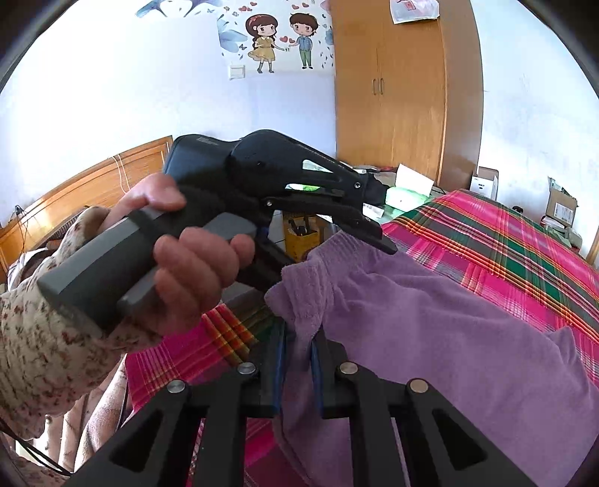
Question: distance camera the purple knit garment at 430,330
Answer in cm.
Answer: 14.2 cm

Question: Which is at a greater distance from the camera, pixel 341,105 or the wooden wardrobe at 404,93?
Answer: pixel 341,105

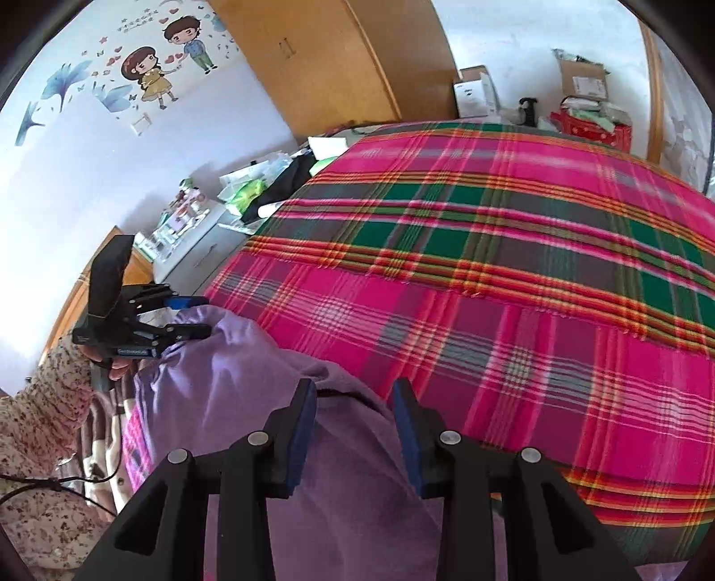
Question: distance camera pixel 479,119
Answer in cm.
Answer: 90.4 cm

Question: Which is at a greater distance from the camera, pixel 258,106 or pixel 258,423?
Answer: pixel 258,106

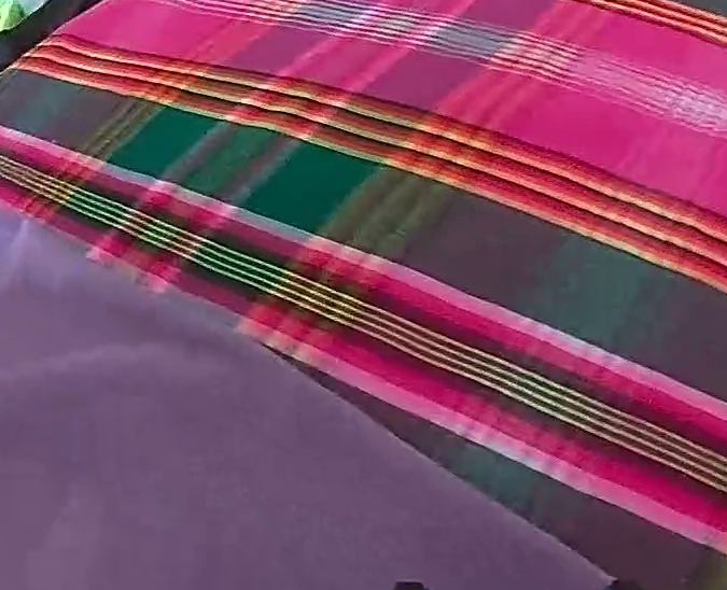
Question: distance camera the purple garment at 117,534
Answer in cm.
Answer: 15.0 cm

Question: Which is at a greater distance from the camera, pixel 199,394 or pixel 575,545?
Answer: pixel 199,394

